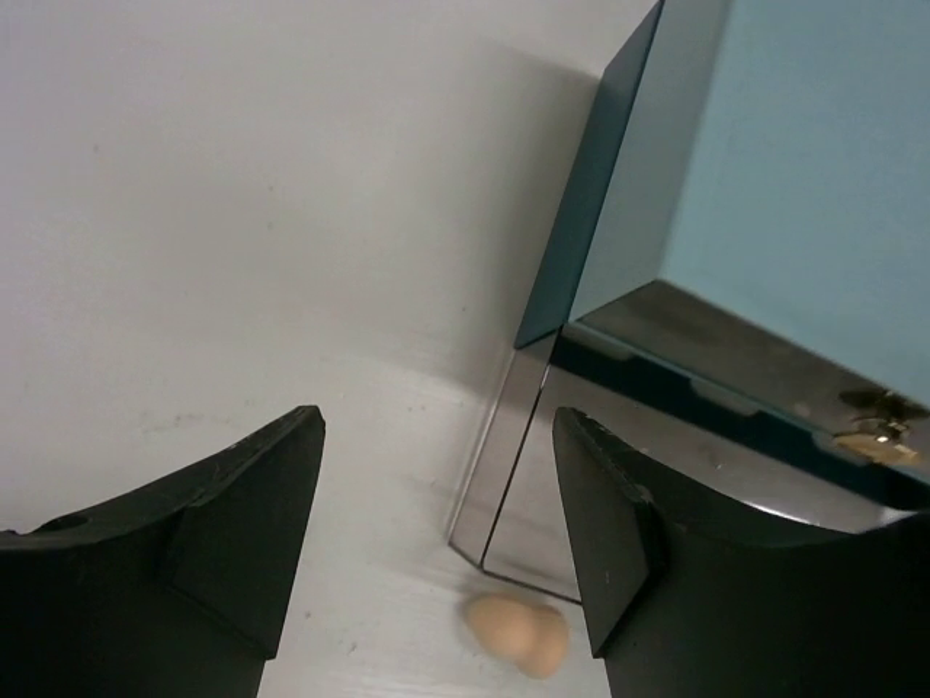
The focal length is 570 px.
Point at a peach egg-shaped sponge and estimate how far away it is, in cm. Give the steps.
Pixel: (519, 633)
Endpoints: (465, 603), (566, 654)
Size in pixels = √((566 − 465)² + (654 − 603)²) = 113 px
Actual size ≈ 6.2 cm
Distance from the camera = focal length × actual size ÷ size in pixels = 570 × 6.2 ÷ 113 = 31.3 cm
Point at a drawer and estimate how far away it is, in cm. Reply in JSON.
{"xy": [502, 466], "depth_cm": 35.6}
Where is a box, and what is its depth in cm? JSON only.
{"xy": [785, 159], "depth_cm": 24.8}
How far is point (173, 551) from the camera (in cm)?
7.1
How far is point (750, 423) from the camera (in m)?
0.409
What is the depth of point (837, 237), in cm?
24.9
